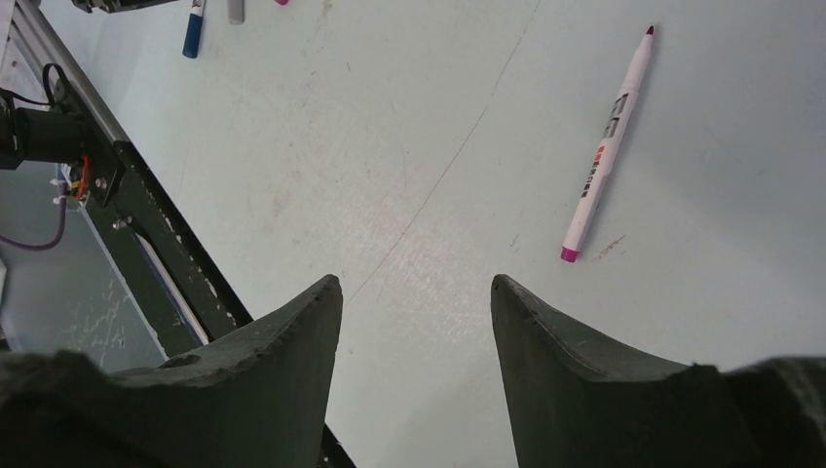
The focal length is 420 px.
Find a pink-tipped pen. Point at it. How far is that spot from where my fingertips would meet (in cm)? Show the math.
Where the fingertips would meet: at (414, 285), depth ≈ 14.9 cm
Pink-tipped pen: at (606, 146), depth ≈ 23.1 cm
Ahead = object depth - fingertip depth = 23.1 - 14.9 = 8.2 cm
Right of the fingertips ≈ 10.6 cm
Down from the fingertips ≈ -6.6 cm
Total distance = √(ahead² + right² + down²) = √(8.2² + 10.6² + (-6.6)²) = 14.9 cm
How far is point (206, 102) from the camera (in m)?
0.420
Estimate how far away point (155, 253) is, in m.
0.482
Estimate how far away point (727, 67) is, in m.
0.209
